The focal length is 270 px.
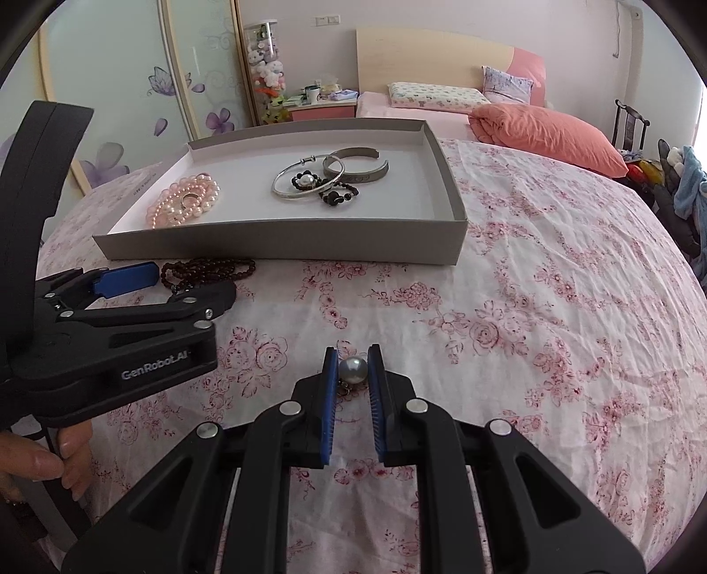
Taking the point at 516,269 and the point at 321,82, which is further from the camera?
the point at 321,82

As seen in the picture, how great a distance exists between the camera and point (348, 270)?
168mm

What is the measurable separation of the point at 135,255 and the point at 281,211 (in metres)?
0.14

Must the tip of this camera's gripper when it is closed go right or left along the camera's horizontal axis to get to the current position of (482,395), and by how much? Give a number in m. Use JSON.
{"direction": "right", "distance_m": 0.061}

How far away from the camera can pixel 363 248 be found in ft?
0.53

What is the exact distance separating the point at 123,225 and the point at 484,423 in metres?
0.36

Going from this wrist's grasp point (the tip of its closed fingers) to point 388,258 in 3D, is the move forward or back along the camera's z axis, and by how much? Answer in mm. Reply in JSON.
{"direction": "forward", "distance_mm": 35}

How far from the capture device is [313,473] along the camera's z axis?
0.313 feet

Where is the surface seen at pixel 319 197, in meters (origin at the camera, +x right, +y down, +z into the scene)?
(-0.029, -0.075, 0.221)

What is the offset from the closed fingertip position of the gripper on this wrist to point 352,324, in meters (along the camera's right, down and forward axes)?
(-0.001, -0.016, 0.014)

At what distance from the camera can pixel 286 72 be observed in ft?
5.21

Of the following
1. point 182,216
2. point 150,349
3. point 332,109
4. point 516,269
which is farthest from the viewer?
point 332,109

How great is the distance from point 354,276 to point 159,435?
0.15 m

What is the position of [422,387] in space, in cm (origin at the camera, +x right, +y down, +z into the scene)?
(3.3, 4.7, 11.9)

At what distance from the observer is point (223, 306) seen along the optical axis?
135mm

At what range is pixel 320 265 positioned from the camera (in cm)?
17.1

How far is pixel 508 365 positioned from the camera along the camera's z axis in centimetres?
12.0

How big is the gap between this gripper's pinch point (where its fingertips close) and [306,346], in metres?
0.03

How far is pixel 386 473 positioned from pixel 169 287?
0.599 ft

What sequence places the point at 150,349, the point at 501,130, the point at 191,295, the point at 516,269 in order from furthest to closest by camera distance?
the point at 501,130
the point at 516,269
the point at 191,295
the point at 150,349

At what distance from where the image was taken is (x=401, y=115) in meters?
1.27

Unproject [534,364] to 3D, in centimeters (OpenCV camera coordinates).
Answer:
(9.7, 4.2, 11.8)

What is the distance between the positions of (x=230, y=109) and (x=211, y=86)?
0.952 feet

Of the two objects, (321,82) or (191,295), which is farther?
(321,82)

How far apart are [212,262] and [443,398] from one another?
165mm

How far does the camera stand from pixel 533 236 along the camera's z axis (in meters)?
0.18

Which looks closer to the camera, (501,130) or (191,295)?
(191,295)
